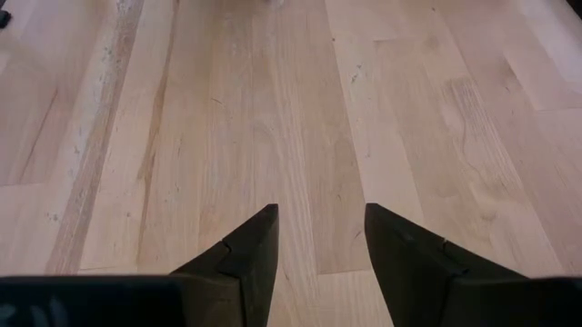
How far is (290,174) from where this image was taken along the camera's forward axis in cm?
26.1

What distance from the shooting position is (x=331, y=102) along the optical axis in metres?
0.297

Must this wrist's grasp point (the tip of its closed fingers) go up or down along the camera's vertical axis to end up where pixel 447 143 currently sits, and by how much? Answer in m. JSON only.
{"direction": "up", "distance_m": 0.038}

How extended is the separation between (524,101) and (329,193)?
0.226 m

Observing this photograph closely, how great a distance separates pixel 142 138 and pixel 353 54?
0.239 meters

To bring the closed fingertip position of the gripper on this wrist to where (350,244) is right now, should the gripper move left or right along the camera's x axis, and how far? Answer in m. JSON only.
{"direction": "right", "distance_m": 0.036}

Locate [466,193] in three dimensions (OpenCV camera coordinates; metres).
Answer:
(0.149, 0.024, 0.250)

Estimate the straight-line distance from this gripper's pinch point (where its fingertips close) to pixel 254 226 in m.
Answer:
0.034

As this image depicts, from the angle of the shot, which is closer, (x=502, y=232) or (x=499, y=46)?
(x=502, y=232)

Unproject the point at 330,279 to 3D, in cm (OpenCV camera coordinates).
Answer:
(2.9, 8.6, 22.0)

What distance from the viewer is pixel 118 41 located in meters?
0.346

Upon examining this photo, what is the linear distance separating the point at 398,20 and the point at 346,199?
0.802ft

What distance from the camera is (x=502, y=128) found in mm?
280

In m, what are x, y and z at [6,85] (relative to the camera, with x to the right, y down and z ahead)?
(-0.309, -0.086, 0.315)

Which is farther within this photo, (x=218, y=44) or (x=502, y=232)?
(x=218, y=44)

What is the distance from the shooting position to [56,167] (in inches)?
10.55

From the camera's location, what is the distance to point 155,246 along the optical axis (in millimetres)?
234

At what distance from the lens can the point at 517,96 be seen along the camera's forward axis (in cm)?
29.7

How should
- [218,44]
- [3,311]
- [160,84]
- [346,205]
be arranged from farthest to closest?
[218,44], [160,84], [346,205], [3,311]

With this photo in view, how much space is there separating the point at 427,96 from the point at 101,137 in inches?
12.89

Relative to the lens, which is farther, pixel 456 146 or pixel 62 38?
pixel 62 38

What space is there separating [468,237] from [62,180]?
13.86 inches

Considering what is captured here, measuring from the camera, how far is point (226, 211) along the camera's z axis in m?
0.246

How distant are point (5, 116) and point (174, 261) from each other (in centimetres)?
24.5

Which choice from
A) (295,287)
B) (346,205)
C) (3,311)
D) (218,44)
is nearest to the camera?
(3,311)

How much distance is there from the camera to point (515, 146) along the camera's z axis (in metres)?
0.270

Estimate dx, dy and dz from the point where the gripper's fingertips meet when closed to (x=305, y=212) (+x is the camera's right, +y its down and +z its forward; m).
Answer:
(0.000, 0.021, 0.136)
